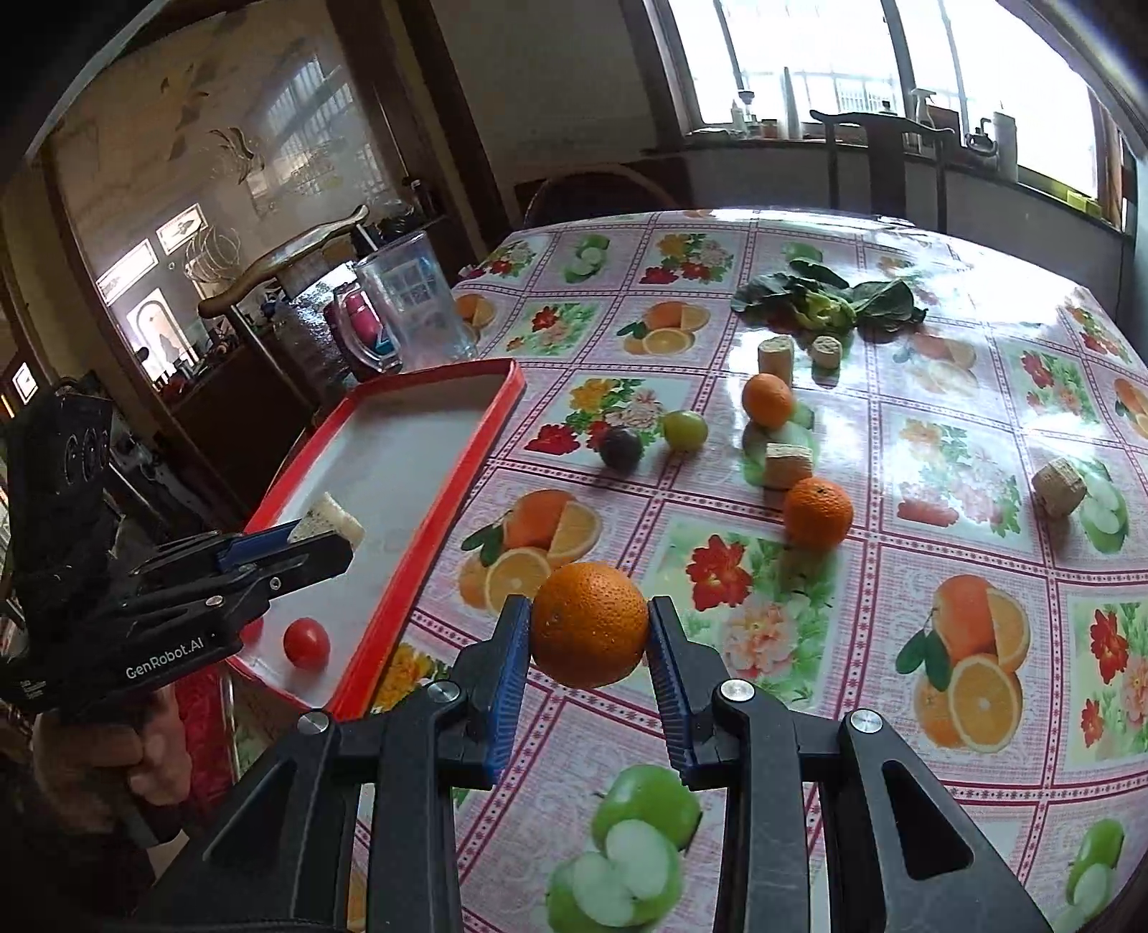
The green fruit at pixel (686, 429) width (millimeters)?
29 mm
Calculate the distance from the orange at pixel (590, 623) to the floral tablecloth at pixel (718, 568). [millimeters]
127 mm
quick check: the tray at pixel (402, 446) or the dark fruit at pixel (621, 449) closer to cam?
the dark fruit
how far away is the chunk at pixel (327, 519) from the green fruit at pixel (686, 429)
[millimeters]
200 mm
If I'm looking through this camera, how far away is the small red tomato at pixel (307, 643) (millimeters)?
209 mm
